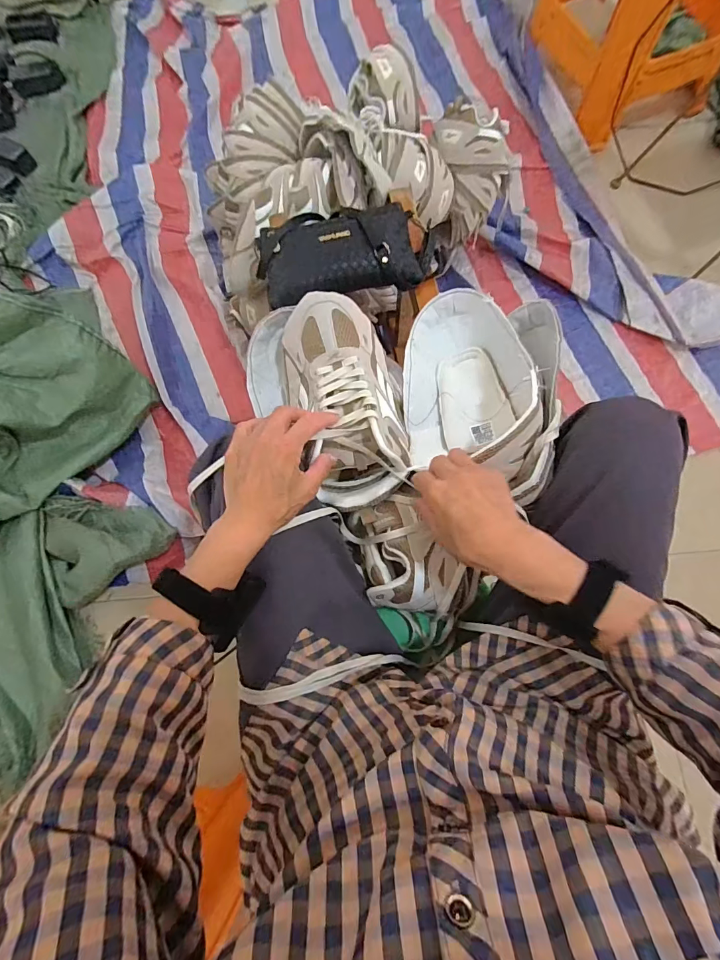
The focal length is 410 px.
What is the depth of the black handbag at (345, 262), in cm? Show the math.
Opposite edges: (257, 271), (434, 245)
True size ≈ 24.9 cm
Size in the image = √((434 - 257)² + (271 - 245)²) = 179 px
Depth = focal length · true size / size in the image = 410 · 24.9 / 179 = 57.0 cm
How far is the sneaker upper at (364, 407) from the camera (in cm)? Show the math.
Opposite edges: (310, 293), (378, 501)
True size ≈ 24.2 cm
Size in the image = √((378 - 310)² + (501 - 293)²) = 219 px
Depth = focal length · true size / size in the image = 410 · 24.2 / 219 = 45.3 cm
